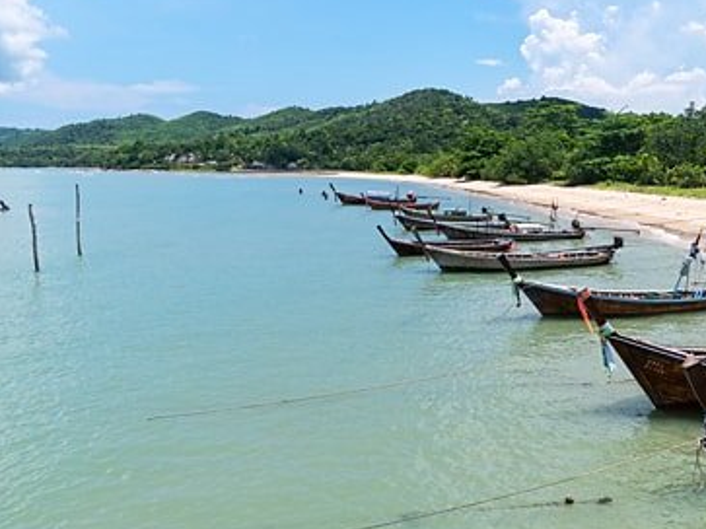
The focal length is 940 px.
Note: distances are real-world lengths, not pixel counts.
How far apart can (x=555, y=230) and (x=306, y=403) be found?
35.3 meters

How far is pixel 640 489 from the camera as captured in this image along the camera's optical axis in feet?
42.4

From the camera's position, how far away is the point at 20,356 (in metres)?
23.8

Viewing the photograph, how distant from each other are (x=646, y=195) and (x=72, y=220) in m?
44.1

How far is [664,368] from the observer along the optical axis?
15.2m

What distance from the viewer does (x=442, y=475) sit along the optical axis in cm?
1415

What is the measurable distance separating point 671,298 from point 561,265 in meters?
12.0

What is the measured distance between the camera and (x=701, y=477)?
511 inches

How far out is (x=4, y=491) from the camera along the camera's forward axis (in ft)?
48.4

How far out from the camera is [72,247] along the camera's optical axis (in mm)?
51094

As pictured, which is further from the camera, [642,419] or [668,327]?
[668,327]

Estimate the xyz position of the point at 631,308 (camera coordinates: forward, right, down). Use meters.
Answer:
(24.81, 7.59, 1.20)

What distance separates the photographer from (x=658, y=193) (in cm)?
7358

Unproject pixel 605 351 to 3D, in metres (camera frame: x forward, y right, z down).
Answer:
(15.03, 4.17, 1.43)

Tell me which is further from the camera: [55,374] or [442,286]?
[442,286]

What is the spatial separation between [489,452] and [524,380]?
4564 mm

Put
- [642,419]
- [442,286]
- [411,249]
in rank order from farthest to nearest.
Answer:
[411,249]
[442,286]
[642,419]

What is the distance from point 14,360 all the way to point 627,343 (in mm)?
14963

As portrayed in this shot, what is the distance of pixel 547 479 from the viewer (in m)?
13.6

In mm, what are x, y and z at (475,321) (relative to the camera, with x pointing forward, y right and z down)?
(26315, 3510, 1624)

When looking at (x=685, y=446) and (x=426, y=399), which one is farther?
(x=426, y=399)

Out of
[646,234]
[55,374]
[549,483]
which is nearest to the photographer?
[549,483]

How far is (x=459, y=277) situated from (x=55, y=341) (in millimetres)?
15454
